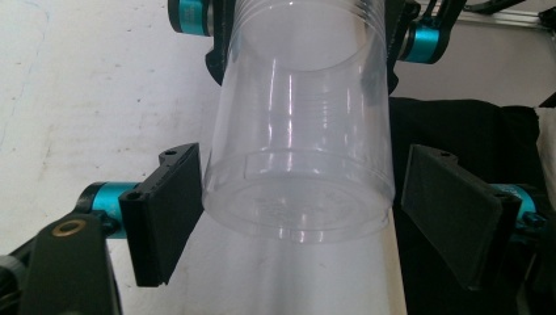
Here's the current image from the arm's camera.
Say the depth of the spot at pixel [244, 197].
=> 3.4 inches.
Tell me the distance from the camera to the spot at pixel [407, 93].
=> 34.7 inches.
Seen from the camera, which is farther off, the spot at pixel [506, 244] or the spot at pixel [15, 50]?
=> The spot at pixel [15, 50].
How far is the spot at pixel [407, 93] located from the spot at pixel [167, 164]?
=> 36.5 inches.
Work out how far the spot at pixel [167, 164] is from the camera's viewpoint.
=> 3.4 inches.
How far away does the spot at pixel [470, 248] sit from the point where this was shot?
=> 2.9 inches.
